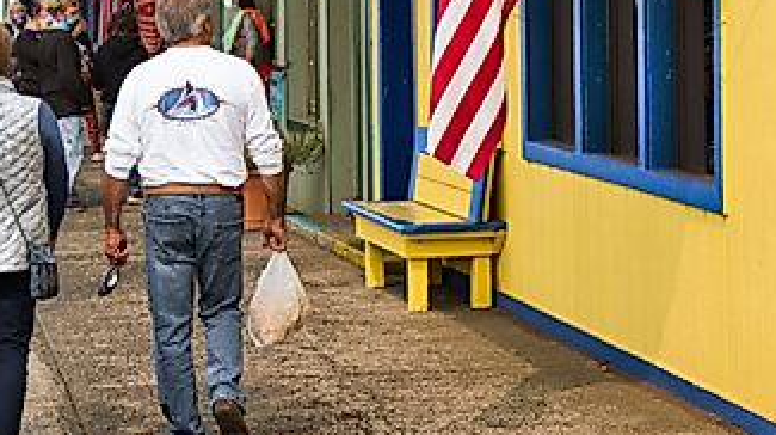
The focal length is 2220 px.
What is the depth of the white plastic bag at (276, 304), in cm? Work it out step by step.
Opposite edges: (286, 252), (254, 347)
True size ≈ 38.6 cm
Apparent size = sqrt((286 - 254)^2 + (347 - 252)^2) = 100 px
Depth = focal length * true size / apparent size = 2220 * 38.6 / 100 = 856.9 cm
